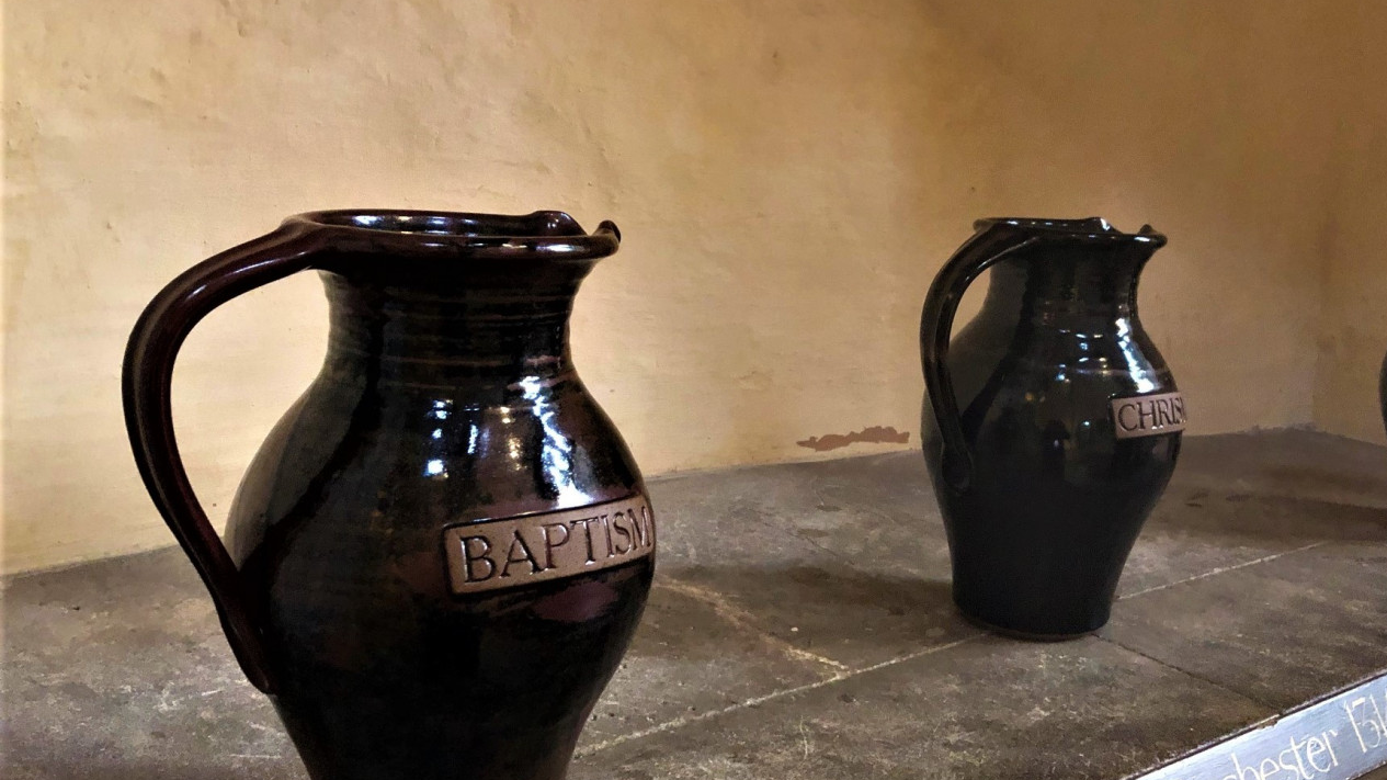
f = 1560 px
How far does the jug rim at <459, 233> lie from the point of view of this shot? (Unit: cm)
75.1
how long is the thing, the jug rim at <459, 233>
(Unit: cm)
15.3
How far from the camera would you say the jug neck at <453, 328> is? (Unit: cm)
70.7
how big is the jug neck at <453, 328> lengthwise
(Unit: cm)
10.8
